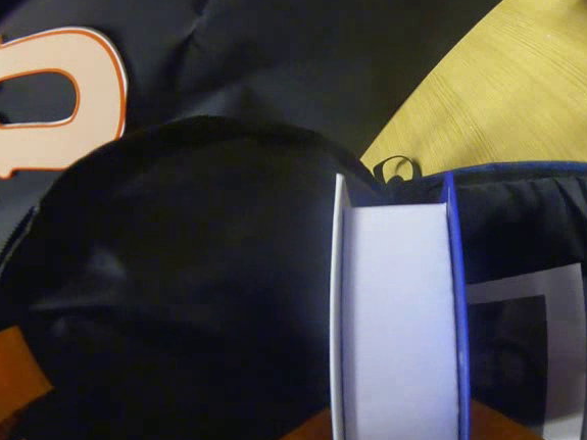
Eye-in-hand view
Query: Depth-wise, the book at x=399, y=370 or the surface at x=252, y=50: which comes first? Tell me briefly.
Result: The book at x=399, y=370 is closer to the camera.
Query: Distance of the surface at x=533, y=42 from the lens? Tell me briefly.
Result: Maybe 0.222 m.
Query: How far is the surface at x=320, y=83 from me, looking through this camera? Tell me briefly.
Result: 0.391 m from the camera.
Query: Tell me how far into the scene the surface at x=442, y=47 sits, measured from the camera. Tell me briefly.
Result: 0.347 m, roughly.
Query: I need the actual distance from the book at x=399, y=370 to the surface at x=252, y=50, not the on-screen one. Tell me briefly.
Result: My estimate is 0.374 m.
